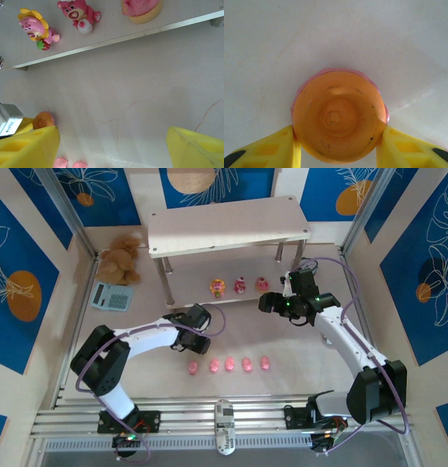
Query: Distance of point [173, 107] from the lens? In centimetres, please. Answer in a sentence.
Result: The image puts point [173, 107] at a depth of 22.4 cm.
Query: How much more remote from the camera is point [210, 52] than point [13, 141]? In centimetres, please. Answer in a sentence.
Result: Compared with point [13, 141], point [210, 52] is farther from the lens by 13.6 cm.
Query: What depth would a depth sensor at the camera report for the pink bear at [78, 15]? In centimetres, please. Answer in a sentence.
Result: From where the picture was taken, the pink bear at [78, 15] is about 19.2 cm away.
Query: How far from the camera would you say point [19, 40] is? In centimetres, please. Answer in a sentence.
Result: Point [19, 40] sits 31.0 cm from the camera.
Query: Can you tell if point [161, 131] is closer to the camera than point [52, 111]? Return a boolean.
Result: True
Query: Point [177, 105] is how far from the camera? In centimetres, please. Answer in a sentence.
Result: Seen from the camera, point [177, 105] lies at a depth of 22.2 cm.
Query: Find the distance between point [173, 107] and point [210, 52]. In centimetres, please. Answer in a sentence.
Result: From point [173, 107] to point [210, 52] it is 10.1 cm.
